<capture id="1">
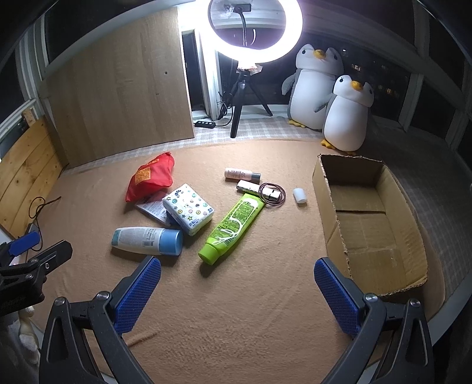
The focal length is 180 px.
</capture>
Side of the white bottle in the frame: left.
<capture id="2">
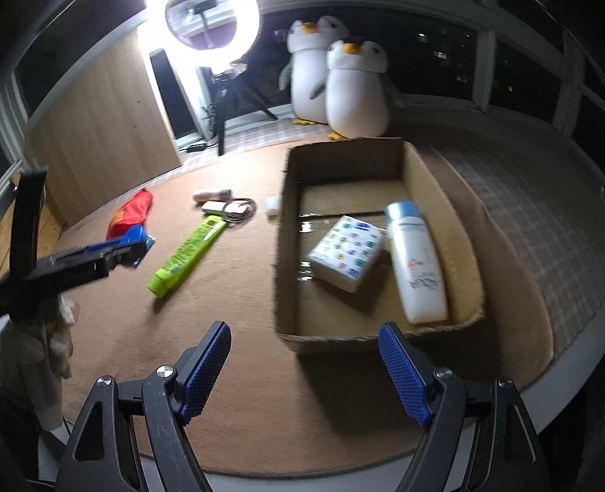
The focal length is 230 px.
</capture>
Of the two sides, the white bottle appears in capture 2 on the right.
